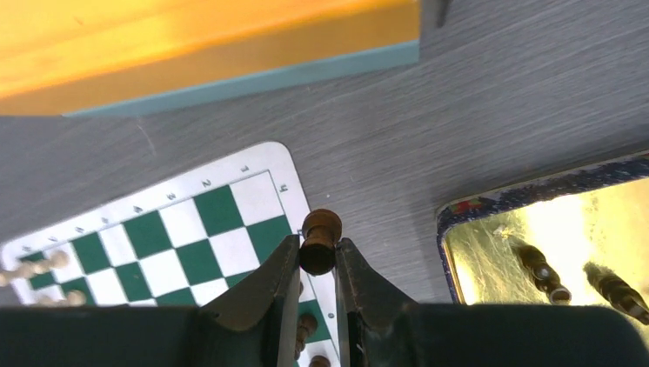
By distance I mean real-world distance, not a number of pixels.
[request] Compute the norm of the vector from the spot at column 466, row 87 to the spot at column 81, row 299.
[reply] 39.2 cm.
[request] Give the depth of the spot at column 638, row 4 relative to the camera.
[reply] 22.5 cm.
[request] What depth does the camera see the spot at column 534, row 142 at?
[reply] 25.0 cm.
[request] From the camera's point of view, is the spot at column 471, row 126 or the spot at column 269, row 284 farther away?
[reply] The spot at column 471, row 126.
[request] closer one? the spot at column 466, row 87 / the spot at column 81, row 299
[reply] The spot at column 466, row 87.
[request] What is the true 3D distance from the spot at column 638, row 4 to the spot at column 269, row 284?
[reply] 27.3 cm.
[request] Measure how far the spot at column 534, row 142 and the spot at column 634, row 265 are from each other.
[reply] 10.5 cm.
